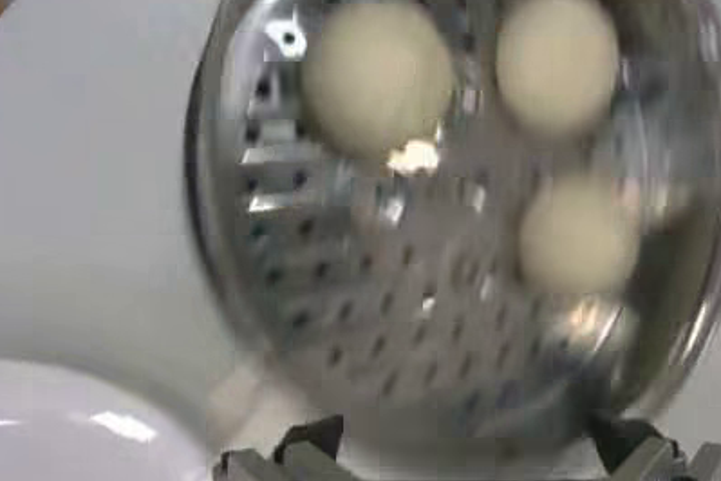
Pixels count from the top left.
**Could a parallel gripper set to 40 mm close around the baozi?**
no

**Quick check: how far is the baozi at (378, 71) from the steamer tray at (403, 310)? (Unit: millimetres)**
Around 126 mm, point to point.

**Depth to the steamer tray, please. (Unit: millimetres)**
About 330 mm from the camera.

